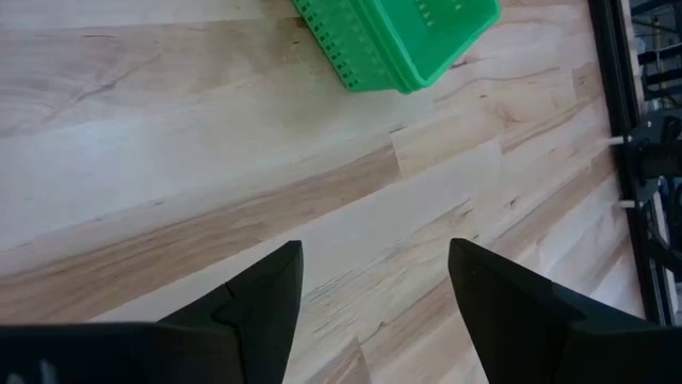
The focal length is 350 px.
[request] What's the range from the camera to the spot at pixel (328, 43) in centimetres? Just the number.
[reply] 22.7
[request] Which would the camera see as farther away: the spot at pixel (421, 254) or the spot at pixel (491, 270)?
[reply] spot at pixel (421, 254)
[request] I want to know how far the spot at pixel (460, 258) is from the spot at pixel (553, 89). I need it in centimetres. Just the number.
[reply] 45.2
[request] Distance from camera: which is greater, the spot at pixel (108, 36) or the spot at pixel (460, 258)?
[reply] spot at pixel (108, 36)
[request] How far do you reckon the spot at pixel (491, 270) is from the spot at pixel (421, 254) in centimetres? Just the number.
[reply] 21.5
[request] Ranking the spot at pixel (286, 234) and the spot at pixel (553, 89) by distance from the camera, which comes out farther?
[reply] spot at pixel (553, 89)
